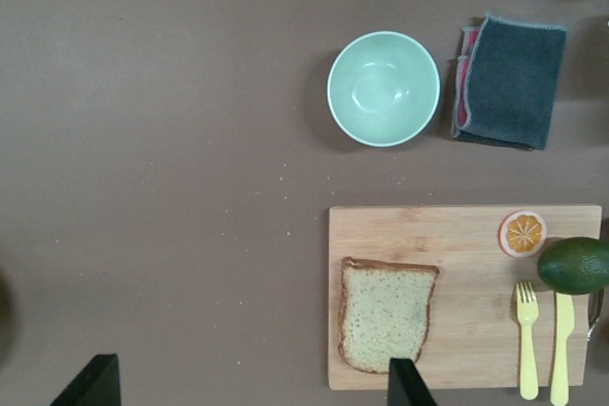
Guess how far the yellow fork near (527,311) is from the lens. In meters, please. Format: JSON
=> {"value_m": 0.556}
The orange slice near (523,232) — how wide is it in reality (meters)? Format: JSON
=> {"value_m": 0.057}
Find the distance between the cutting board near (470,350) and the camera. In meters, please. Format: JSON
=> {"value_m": 0.578}
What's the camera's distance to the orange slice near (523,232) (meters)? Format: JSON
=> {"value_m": 0.545}
